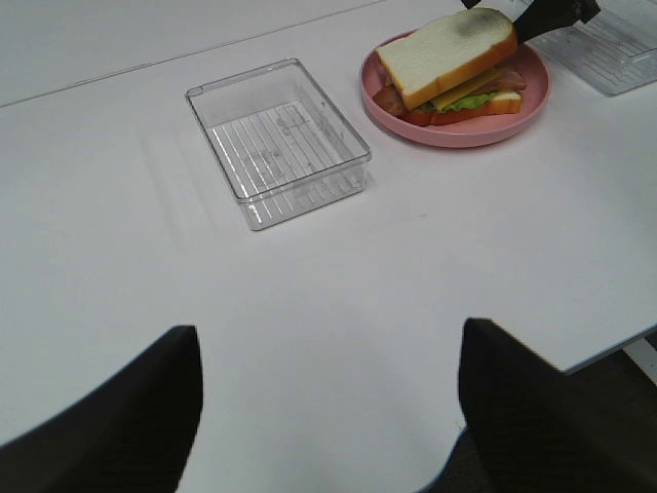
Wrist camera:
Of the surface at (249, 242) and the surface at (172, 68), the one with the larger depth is the surface at (172, 68).
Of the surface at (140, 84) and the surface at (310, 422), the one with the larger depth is the surface at (140, 84).
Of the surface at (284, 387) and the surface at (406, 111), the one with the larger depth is the surface at (406, 111).
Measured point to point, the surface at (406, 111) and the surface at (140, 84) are 343 mm apart.
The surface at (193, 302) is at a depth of 427 mm.
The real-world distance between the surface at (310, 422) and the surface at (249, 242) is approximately 175 mm.
